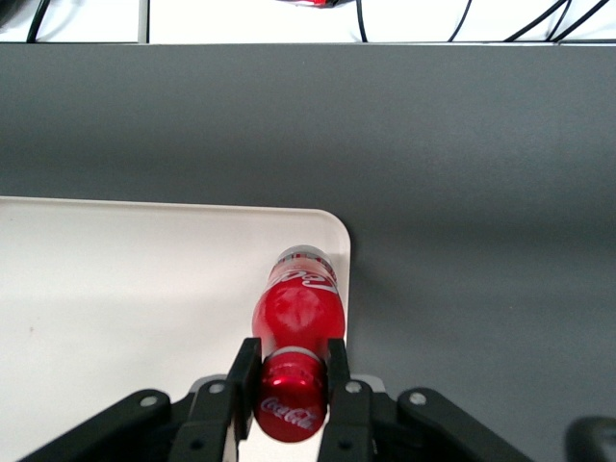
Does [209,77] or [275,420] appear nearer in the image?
[275,420]

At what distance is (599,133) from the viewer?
363 millimetres

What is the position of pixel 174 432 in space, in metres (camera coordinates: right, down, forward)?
(-0.031, 0.045, 0.082)

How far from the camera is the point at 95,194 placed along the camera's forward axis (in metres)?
0.365

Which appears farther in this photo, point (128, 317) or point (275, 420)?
point (128, 317)

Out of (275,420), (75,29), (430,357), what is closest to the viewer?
(275,420)

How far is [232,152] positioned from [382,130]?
0.491 ft

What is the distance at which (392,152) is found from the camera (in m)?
0.364

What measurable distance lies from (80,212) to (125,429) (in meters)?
0.334

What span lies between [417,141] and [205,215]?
0.220m

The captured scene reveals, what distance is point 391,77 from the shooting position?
0.368 metres

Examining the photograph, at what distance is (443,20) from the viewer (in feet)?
1.233

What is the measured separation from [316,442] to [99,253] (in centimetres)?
27.7

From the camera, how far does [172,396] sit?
0.352 meters

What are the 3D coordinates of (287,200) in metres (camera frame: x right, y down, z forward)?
(-0.025, -0.030, 0.362)

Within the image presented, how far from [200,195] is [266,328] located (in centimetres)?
23.2

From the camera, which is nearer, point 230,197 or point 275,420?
point 275,420

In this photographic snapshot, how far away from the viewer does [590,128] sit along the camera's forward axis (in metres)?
0.364

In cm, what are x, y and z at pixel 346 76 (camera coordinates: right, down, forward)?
(3.3, -15.5, 36.8)

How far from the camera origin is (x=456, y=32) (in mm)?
377

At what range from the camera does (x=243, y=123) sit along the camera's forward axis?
367 millimetres

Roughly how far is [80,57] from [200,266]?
0.246 meters

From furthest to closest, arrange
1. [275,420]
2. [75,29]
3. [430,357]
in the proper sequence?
[75,29] → [430,357] → [275,420]
